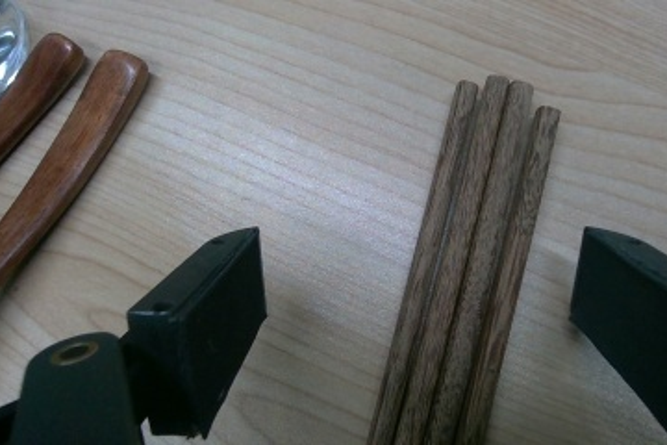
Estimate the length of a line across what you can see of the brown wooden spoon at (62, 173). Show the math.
True span ≈ 1.3 cm
Edges: (43, 161), (82, 185)
Apparent span = √((82 − 43)² + (185 − 161)²) = 46 px
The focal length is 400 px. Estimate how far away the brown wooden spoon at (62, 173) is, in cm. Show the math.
Depth = focal length × true span ÷ apparent span = 400 × 1.3 ÷ 46 = 11.3 cm
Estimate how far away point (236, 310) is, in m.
0.075
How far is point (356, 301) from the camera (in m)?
0.110
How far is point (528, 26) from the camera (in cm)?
13.1
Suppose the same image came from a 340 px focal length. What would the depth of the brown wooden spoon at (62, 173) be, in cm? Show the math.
Depth = focal length × true span ÷ apparent span = 340 × 1.3 ÷ 46 = 9.6 cm
